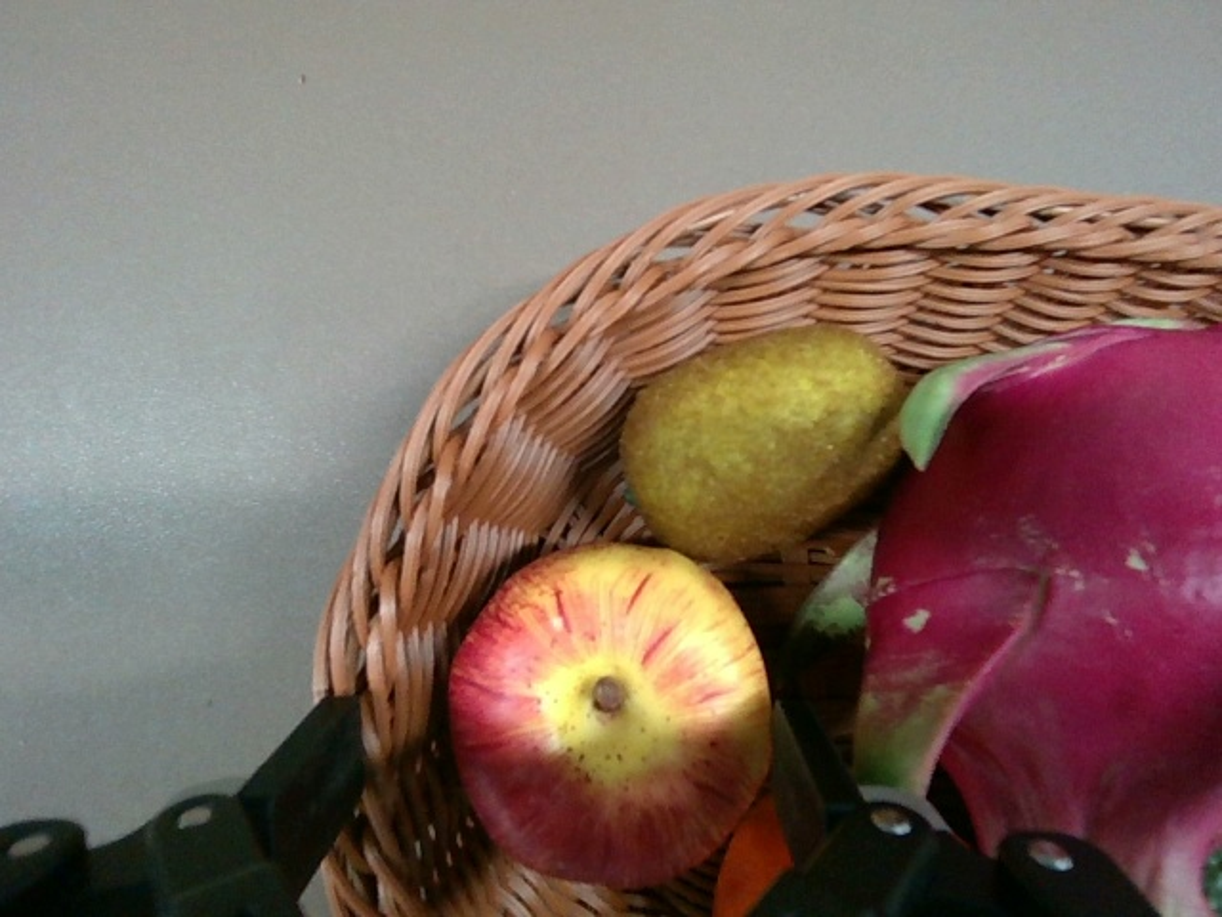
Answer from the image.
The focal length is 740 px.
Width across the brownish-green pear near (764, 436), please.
Roughly 6.6 cm
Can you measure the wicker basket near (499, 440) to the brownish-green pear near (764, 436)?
Roughly 5.6 cm
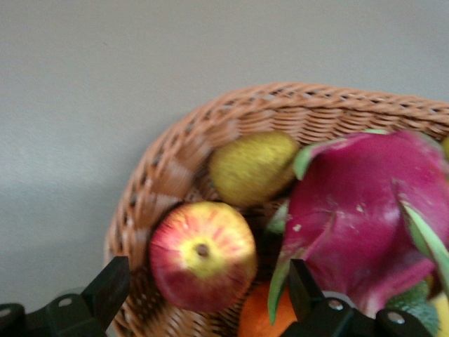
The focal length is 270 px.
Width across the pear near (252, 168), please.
Roughly 6.4 cm
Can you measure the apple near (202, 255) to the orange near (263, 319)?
Roughly 6.2 cm
